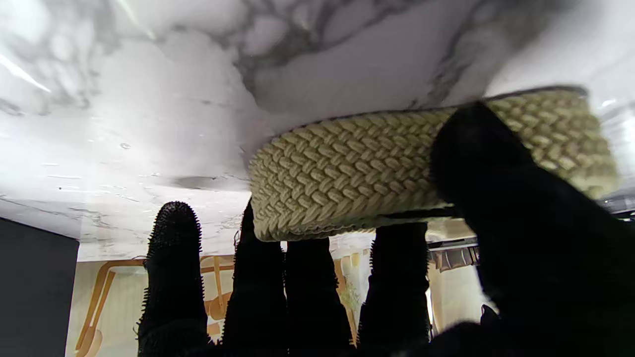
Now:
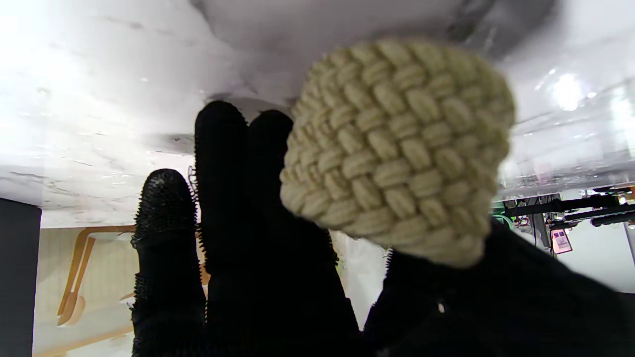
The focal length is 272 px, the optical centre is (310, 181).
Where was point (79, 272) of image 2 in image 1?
[98, 306]
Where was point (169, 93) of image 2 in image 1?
[216, 144]
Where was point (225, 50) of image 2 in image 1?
[263, 114]
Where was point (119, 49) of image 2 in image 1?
[189, 116]
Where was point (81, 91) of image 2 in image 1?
[151, 144]
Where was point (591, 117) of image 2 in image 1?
hidden
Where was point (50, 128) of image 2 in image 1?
[117, 171]
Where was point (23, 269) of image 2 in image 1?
[60, 298]
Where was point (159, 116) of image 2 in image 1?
[204, 160]
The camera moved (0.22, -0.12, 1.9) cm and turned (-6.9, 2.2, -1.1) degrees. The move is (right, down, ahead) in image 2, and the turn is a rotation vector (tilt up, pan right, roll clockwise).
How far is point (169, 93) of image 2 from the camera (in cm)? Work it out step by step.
Match in image 1: (216, 144)
Lens distortion: small
With the camera's turn undone = (216, 144) rotated by (6.9, -2.2, 1.1) degrees = (203, 107)
Shift in x = 203 - 169 = 34 px
Pixels from centre = 203 - 310 = -107 px
Depth = (focal length · move right - pixels from centre · move ahead) / shift = (272 · 0.22 - (-107) · 1.9) / 34 = (59.84 - (-203.3)) / 34 = 263.14 / 34 = 7.7 cm
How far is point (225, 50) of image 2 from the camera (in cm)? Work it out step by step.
Match in image 1: (263, 114)
Lens distortion: small
With the camera's turn undone = (263, 114) rotated by (6.9, -2.2, 1.1) degrees = (252, 76)
Shift in x = 252 - 225 = 27 px
Pixels from centre = 252 - 310 = -58 px
Depth = (focal length · move right - pixels from centre · move ahead) / shift = (272 · 0.22 - (-58) · 1.9) / 27 = (59.84 - (-110.2)) / 27 = 170.04 / 27 = 6.3 cm
